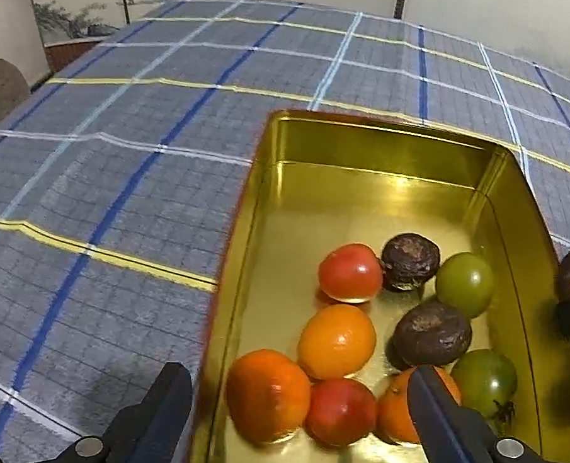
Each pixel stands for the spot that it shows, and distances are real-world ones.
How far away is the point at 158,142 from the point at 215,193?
8.5 centimetres

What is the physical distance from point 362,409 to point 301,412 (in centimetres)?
2.7

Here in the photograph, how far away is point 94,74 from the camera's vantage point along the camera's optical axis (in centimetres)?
40.8

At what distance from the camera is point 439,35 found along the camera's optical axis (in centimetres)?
53.0

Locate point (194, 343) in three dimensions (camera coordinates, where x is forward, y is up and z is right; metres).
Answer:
(0.195, -0.059, -0.048)

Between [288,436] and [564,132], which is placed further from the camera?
[564,132]

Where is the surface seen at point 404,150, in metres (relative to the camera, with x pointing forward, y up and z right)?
(0.264, 0.059, 0.084)

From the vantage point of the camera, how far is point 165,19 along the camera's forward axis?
53.4 centimetres

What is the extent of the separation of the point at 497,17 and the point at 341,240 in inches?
34.13

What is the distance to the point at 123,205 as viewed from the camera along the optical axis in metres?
0.260

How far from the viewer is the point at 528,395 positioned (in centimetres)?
17.3

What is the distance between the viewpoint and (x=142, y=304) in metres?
0.209

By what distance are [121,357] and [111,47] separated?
18.09 inches

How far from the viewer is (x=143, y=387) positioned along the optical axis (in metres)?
0.177

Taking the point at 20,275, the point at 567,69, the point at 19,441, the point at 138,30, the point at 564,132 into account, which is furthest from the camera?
the point at 567,69

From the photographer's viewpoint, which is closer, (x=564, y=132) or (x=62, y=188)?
(x=62, y=188)

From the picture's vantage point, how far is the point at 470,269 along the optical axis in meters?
0.189

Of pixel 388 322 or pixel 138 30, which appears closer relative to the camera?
pixel 388 322

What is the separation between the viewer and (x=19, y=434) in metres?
0.151

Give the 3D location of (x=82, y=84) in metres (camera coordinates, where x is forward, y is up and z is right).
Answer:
(0.392, 0.179, -0.239)

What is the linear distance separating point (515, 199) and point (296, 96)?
0.732 feet

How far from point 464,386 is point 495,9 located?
3.063ft

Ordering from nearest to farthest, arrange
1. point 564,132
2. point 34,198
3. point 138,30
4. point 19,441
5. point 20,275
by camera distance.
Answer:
point 19,441 → point 20,275 → point 34,198 → point 564,132 → point 138,30
